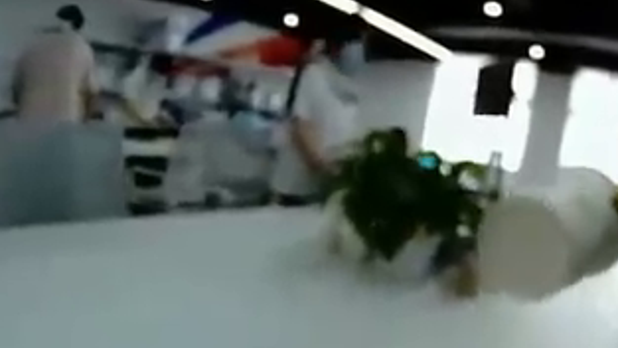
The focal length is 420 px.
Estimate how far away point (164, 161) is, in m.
2.435
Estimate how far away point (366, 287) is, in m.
0.828
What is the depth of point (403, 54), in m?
5.889
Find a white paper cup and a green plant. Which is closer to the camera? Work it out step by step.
White paper cup: at (549, 236), depth ≈ 17.8 cm
Green plant: at (401, 192), depth ≈ 78.4 cm
Comparison: 17.8 < 78.4
Closer: white paper cup
